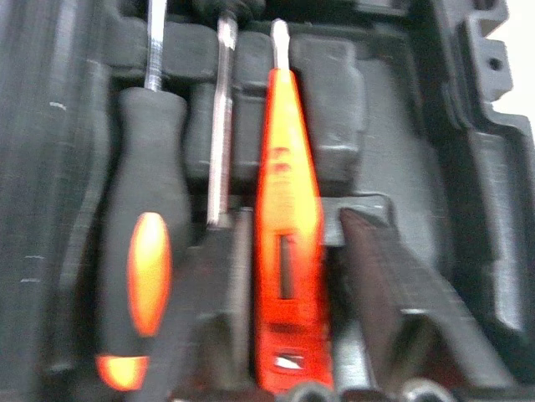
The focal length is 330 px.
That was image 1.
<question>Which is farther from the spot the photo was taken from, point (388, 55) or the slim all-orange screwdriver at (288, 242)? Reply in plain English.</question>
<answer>The farther one is point (388, 55).</answer>
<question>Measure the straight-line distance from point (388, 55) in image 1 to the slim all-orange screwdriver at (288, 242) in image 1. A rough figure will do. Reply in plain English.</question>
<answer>Roughly 92 millimetres.</answer>
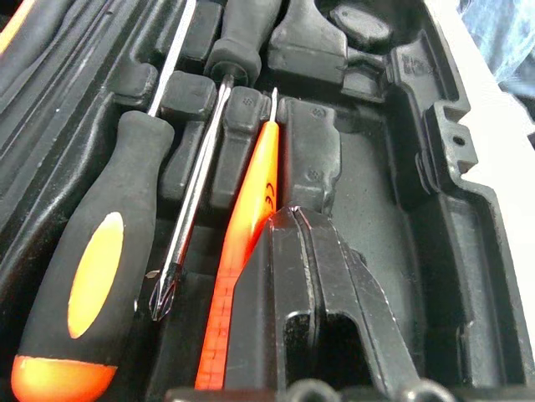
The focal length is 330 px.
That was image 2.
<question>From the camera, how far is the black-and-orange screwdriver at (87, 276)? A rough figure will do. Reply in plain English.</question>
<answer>I'd estimate 72 millimetres.</answer>
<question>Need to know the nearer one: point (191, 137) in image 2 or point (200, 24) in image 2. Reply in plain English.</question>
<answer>point (191, 137) in image 2</answer>
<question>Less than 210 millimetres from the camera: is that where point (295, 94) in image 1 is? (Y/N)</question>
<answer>Y</answer>
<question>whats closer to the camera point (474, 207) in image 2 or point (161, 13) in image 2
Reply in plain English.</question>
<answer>Closer: point (474, 207) in image 2</answer>
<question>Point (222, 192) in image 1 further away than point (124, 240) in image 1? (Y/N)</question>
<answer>Y</answer>
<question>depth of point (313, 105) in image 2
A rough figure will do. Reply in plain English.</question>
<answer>Roughly 120 millimetres.</answer>
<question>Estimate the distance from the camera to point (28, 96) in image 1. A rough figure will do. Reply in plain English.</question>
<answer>Looks like 82 millimetres.</answer>
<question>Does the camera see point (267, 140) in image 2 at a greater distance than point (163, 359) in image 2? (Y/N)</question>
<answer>Y</answer>
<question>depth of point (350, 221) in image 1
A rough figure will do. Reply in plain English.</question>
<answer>86 millimetres, roughly.</answer>
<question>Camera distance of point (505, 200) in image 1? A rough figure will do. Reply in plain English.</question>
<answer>I'd estimate 100 millimetres.</answer>
